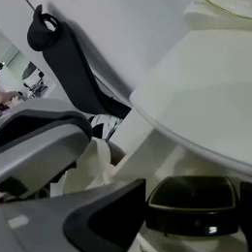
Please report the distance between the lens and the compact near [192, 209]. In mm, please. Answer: About 85 mm.
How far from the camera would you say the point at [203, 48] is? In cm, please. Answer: About 12.5 cm.
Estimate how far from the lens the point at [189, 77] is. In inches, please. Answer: About 4.7 in.
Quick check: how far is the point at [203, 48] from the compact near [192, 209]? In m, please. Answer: About 0.151 m.
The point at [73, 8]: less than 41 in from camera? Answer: Yes.
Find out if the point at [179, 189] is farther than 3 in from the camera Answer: Yes.
